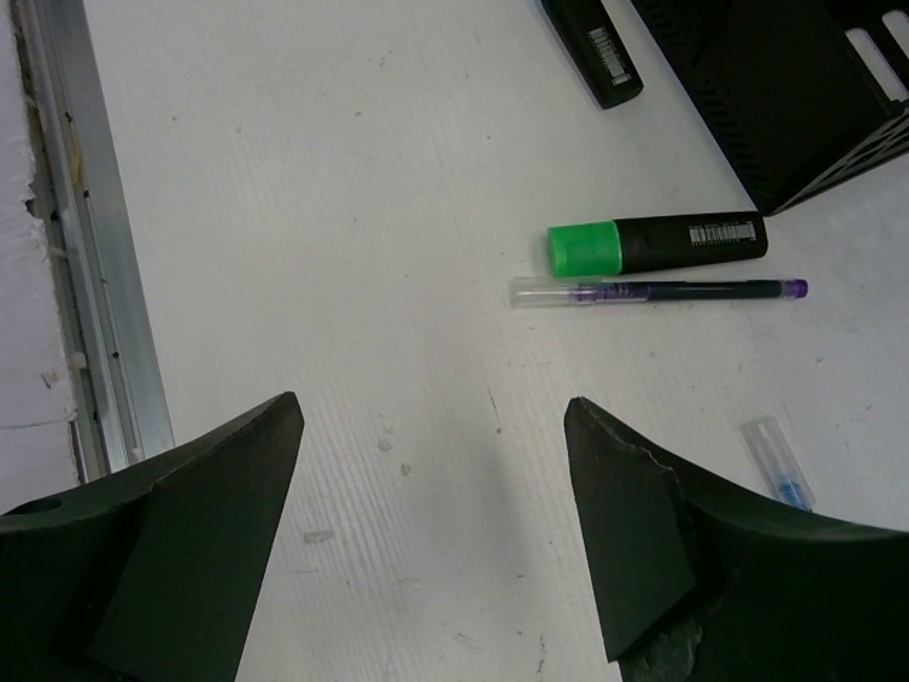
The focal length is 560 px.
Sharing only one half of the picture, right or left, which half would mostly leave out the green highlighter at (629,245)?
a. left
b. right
a. left
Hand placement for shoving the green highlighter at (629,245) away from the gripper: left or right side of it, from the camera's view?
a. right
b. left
b. left
